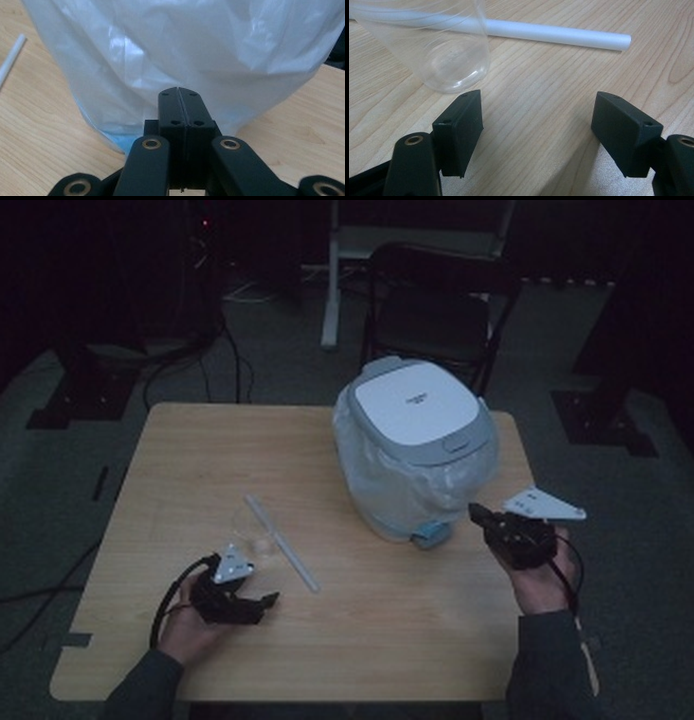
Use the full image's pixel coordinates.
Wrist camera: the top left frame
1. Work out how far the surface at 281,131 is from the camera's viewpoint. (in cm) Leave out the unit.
32
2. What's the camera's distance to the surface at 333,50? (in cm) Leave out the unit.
81
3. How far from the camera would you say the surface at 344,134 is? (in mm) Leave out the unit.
323
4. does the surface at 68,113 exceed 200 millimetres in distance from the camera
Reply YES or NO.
YES.
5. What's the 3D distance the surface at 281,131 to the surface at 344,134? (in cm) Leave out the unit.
9
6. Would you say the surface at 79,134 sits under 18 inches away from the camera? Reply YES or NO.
YES.
